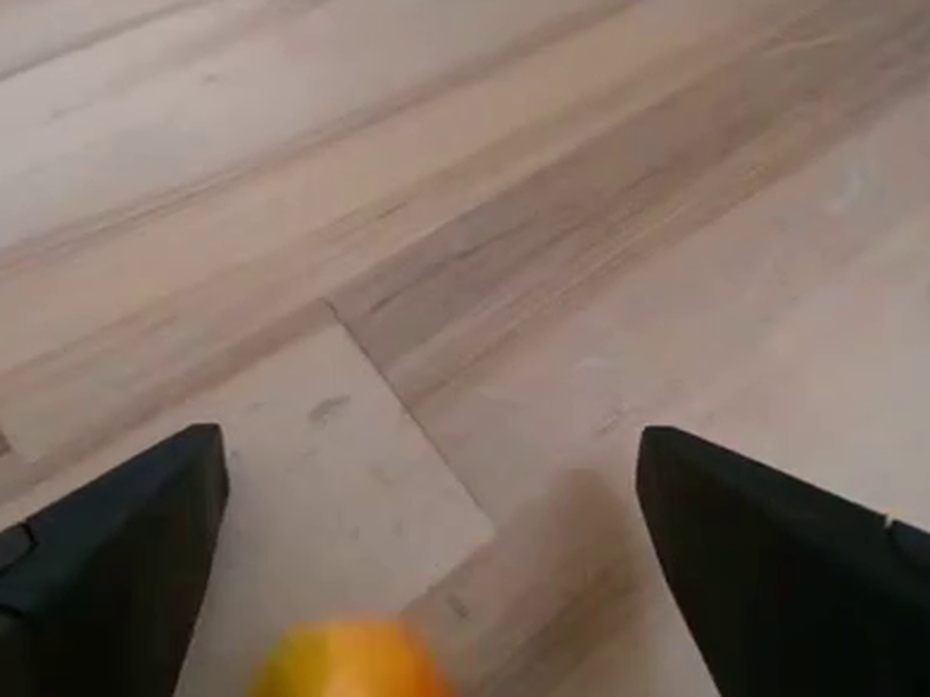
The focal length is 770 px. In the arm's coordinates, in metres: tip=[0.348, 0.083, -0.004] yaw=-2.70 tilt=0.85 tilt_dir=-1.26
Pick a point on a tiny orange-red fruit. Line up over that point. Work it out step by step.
Tiny orange-red fruit: at (357, 691)
Spot straight below the gripper: (427, 481)
Error right in the picture ≈ -0.010 m
Error up in the picture ≈ -0.028 m
Picture right, in the arm's axes = (cos(yaw), sin(yaw)) = (cos(-2.70), sin(-2.70)) = (-0.904, -0.427)
Picture up, in the arm's axes = (-sin(yaw), cos(yaw)) = (0.427, -0.904)
Move = error right × picture right + error up × picture up = -0.010 × (-0.904, -0.427) + (-0.028) × (0.427, -0.904) = (-0.003, 0.030) m
Target = tip + move = (0.348, 0.083) + (-0.003, 0.030) = (0.345, 0.113) m
Length of the move = √((-0.003)² + 0.030²) = 0.030 m
Lined up before moving (within 0.02 m)? 0.030 ≥ 0.02, so no
